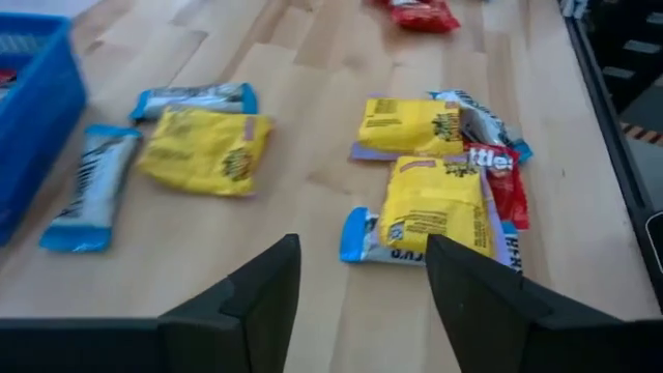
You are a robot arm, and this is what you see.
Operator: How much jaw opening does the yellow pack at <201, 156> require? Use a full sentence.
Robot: The real width of the yellow pack at <201, 156> is roughly 69 millimeters.
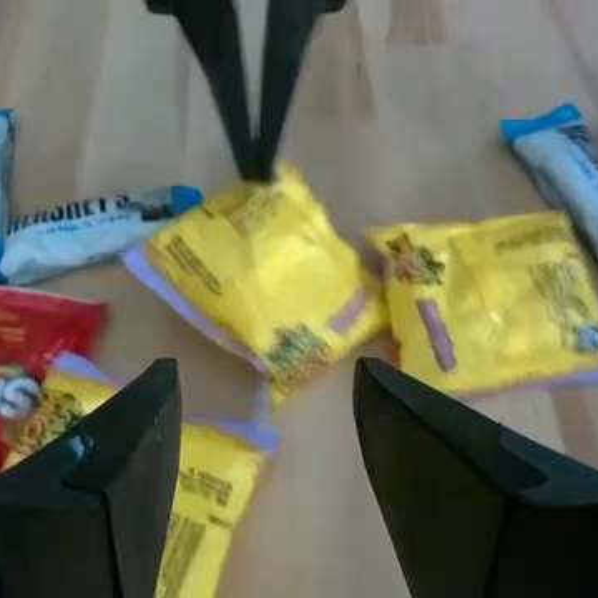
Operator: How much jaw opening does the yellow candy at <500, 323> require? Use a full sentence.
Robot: The real width of the yellow candy at <500, 323> is roughly 67 millimeters.
